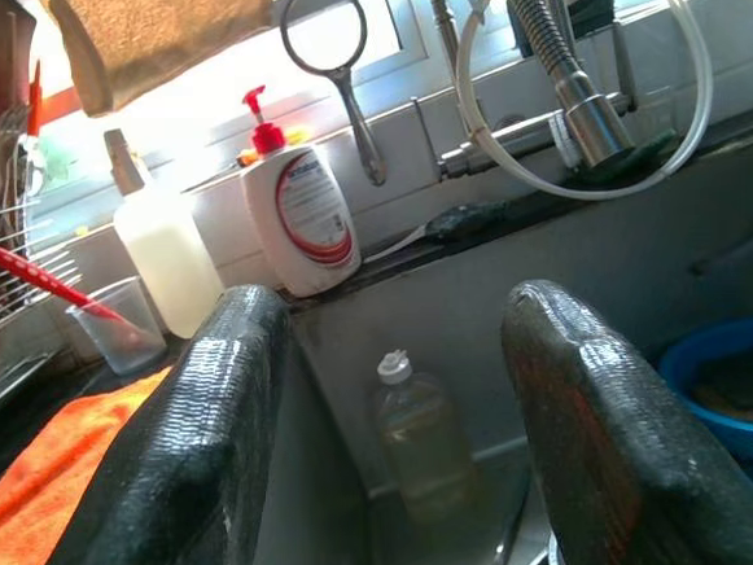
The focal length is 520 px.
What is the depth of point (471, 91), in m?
0.44
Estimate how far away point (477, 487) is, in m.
0.49
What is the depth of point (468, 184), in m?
0.51
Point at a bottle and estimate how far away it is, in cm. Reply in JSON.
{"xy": [420, 439], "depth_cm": 45.9}
